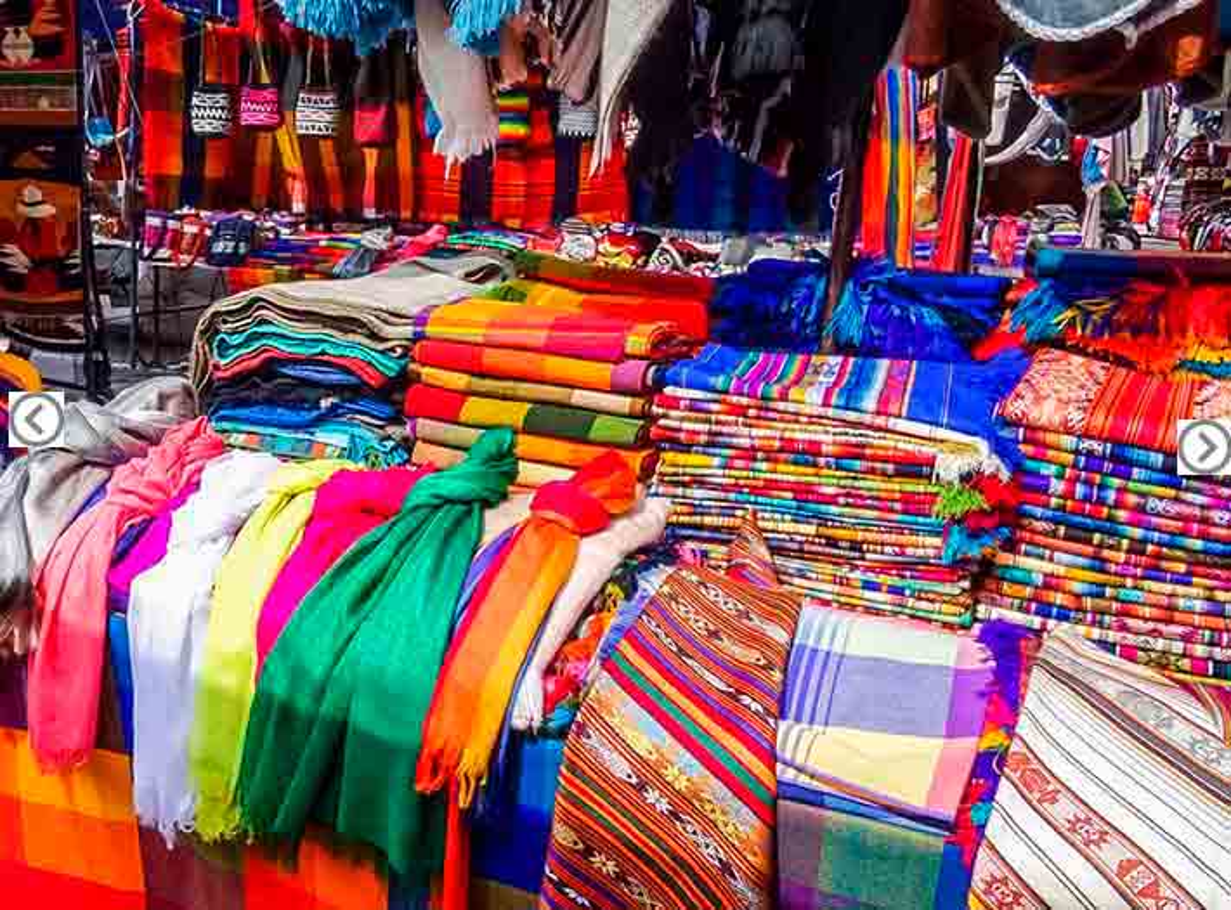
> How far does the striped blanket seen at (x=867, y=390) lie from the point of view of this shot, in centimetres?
230.9 centimetres
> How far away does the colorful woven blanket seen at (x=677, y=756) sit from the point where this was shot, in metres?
1.780 metres
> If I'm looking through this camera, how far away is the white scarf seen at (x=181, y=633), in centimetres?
208.4 centimetres
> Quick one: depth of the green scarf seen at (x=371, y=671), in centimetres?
194.3 centimetres
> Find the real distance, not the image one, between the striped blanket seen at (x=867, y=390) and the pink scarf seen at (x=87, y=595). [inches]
45.6 inches
